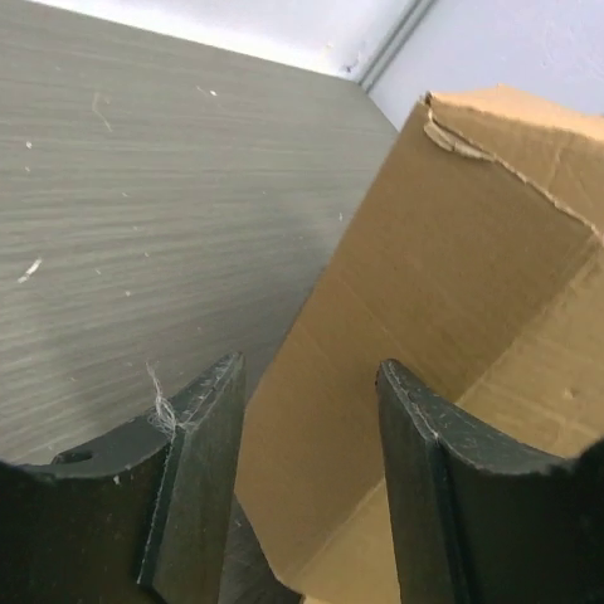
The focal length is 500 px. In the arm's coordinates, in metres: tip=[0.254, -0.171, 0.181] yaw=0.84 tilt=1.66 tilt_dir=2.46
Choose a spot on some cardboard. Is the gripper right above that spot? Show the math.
Cardboard: pixel (473, 273)
Going straight down, the gripper lands at: (130, 536)
Gap right in the picture: about 0.025 m
Gap up in the picture: about 0.009 m
Picture right, in the arm's axes = (cos(yaw), sin(yaw)) = (cos(0.84), sin(0.84)) = (0.667, 0.745)
Picture up, in the arm's axes = (-sin(yaw), cos(yaw)) = (-0.745, 0.667)
Move = gap right * picture right + gap up * picture up = 0.025 * (0.667, 0.745) + 0.009 * (-0.745, 0.667) = (0.010, 0.025) m
New position = tip + move = (0.254, -0.171) + (0.010, 0.025) = (0.264, -0.146) m
Distance to move = sqrt(0.010^2 + 0.025^2) = 0.027 m
Lined up (within 0.02 m)? 0.027 >= 0.02, so no
